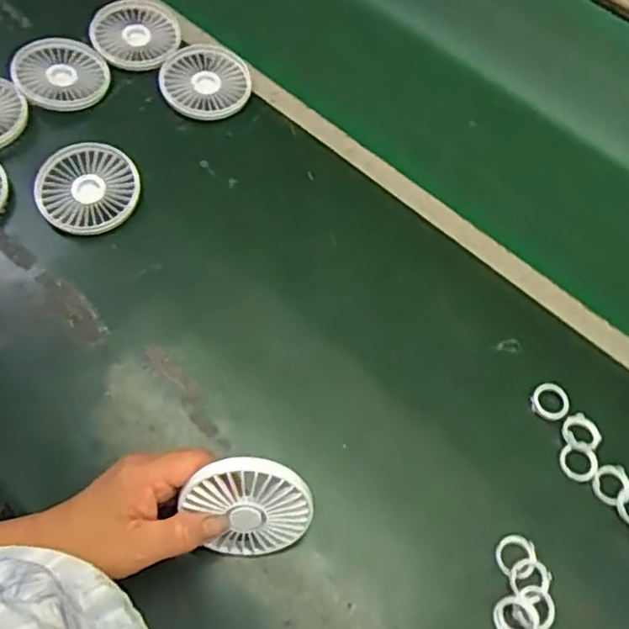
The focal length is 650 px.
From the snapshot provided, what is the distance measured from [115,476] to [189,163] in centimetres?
32.0

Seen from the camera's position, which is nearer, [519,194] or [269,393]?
[269,393]

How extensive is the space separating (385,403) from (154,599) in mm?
225

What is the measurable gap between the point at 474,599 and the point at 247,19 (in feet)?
2.608

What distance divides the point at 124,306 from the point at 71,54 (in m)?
0.291

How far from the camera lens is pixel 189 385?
0.517 m

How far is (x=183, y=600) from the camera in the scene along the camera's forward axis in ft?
1.487

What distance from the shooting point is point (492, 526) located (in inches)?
18.99

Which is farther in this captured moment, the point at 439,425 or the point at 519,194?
the point at 519,194

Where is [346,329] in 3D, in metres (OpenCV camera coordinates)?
(0.027, 0.013, 0.563)

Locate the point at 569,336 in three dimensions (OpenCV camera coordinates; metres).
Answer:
(0.220, 0.019, 0.562)

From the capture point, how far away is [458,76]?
2.299 feet

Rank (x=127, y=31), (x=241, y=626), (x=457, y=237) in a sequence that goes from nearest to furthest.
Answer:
(x=241, y=626) < (x=457, y=237) < (x=127, y=31)

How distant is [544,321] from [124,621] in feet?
1.324

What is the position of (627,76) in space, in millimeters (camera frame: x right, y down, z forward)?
(340, -258, 709)

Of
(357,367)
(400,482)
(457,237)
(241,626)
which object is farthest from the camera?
(457,237)

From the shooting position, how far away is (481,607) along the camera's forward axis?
45.8 cm

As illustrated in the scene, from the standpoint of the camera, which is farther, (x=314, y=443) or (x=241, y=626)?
(x=314, y=443)

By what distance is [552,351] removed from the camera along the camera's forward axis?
0.552 m

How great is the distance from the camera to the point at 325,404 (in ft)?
1.725

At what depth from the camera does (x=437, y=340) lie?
1.831 ft

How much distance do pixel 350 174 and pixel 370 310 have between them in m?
0.141

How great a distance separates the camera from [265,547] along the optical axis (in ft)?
1.517
